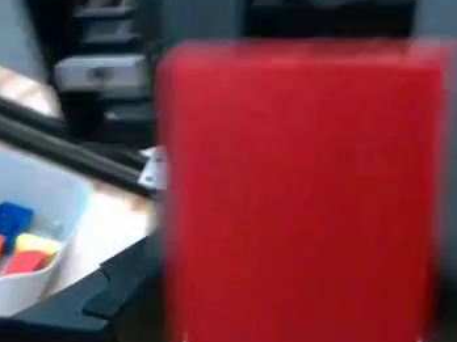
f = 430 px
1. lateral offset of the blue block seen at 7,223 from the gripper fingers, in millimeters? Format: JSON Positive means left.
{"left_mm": 257}
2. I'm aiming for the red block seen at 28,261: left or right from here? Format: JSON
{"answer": "left"}
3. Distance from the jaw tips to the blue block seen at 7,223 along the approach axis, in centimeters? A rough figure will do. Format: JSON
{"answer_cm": 28}
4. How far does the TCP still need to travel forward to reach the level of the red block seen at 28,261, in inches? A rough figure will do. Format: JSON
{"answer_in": 9}
